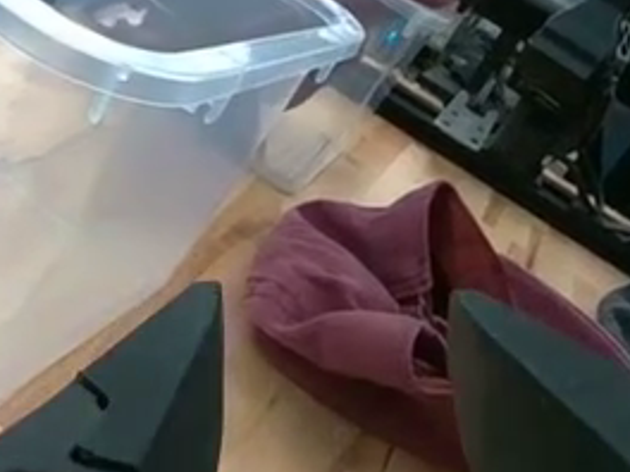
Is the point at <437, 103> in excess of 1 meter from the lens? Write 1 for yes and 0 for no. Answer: 0
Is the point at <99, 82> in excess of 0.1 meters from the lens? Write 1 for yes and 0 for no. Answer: 1
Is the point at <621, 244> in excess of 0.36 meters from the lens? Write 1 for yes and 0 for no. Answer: 1
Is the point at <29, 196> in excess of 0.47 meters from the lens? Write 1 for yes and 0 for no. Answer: 0
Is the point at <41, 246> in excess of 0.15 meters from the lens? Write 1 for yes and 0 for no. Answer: 1
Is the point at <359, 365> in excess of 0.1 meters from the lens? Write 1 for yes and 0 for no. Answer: 1
